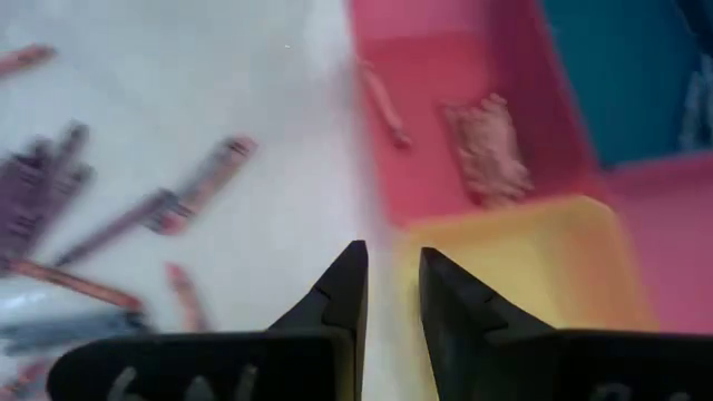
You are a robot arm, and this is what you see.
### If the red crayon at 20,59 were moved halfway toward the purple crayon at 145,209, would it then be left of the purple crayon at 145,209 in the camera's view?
yes

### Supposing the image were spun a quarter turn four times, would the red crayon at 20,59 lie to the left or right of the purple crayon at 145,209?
left

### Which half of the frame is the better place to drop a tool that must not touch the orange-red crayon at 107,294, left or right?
right

